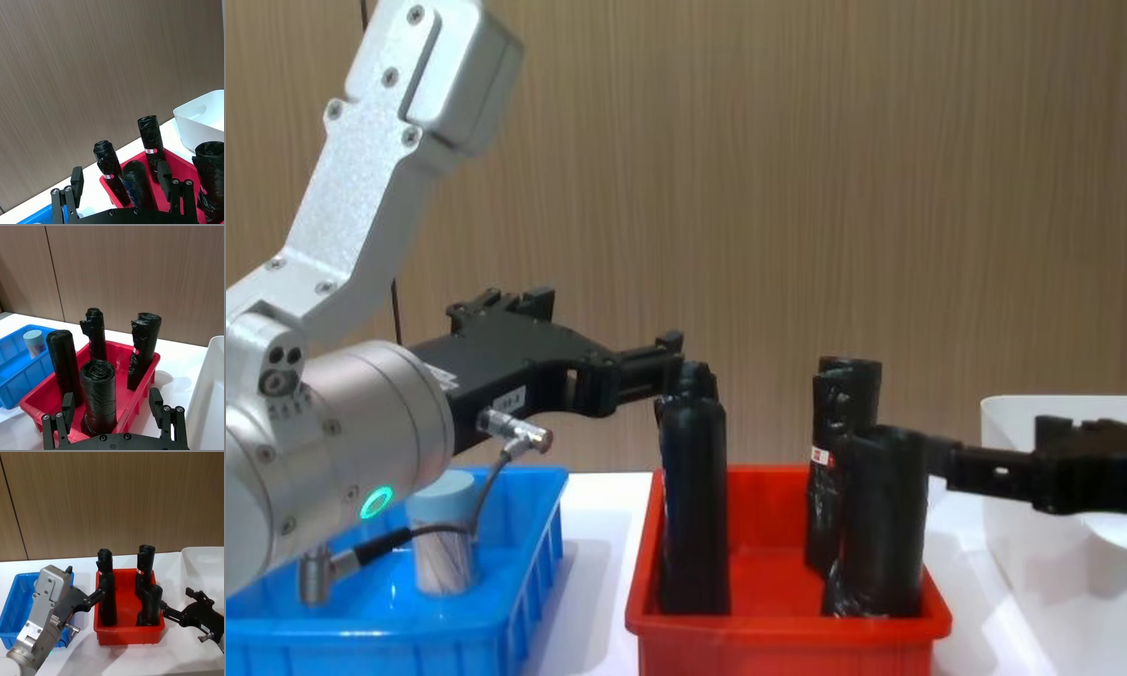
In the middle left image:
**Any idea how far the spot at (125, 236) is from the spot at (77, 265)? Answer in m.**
0.184 metres

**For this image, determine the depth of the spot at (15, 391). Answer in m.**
0.378 metres

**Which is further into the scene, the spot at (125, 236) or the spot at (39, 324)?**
the spot at (39, 324)

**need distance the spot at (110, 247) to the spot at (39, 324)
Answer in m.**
0.416 metres

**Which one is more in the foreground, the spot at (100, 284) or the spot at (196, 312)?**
the spot at (196, 312)

